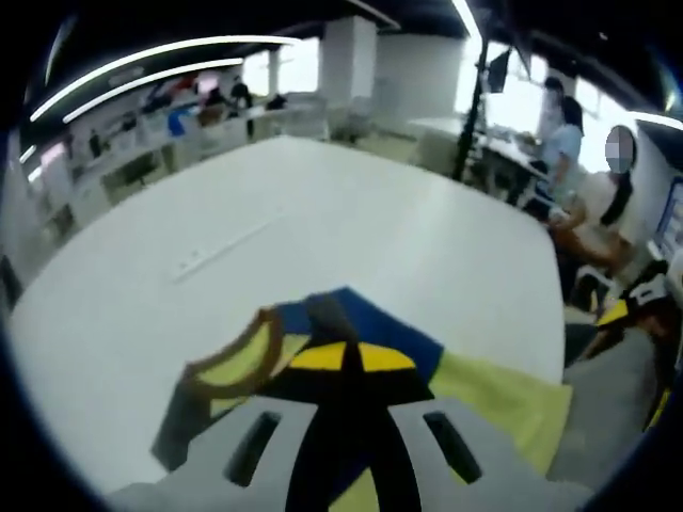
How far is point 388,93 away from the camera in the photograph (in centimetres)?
380.2

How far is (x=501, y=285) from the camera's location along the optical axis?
1.049 ft

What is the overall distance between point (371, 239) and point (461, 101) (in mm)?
4391

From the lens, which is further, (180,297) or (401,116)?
(401,116)

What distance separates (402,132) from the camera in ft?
13.66

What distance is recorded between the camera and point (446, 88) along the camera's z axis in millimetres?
3158

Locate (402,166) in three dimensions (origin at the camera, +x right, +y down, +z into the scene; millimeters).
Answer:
(177, -274, 700)

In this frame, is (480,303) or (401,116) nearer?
(480,303)

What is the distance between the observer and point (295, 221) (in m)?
0.42

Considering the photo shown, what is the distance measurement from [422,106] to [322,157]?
411.3 centimetres

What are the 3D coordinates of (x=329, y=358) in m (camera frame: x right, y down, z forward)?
(-0.009, 0.049, 0.093)

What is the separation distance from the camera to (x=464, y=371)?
0.20m

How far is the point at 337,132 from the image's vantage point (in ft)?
10.62

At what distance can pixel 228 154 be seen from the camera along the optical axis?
0.78 metres

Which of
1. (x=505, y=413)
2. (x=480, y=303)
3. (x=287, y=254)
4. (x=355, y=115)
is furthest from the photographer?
(x=355, y=115)

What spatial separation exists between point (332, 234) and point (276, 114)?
91.38 inches

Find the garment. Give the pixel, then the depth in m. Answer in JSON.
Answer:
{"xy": [384, 352], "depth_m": 0.098}

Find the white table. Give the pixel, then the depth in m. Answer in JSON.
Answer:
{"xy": [320, 224], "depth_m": 0.418}

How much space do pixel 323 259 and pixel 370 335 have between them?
144 mm
